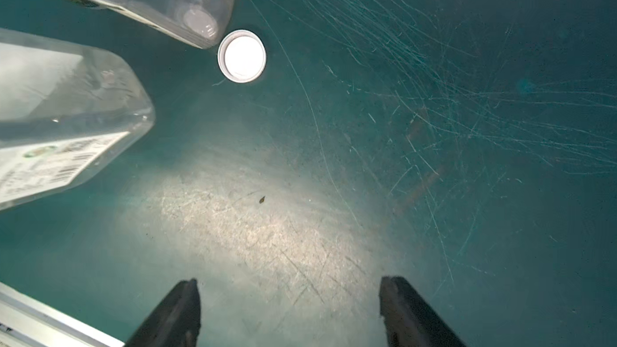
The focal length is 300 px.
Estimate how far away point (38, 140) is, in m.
0.14
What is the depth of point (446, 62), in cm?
24.7
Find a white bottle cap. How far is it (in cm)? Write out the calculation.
Pixel: (241, 49)
Edge pixels: (218, 56), (266, 56)
Apparent span = 266 - 218 = 48 px
Actual span ≈ 4.3 cm
Distance from the camera = focal length × actual span / apparent span = 300 × 4.3 / 48 = 26.9 cm
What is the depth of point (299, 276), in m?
0.27
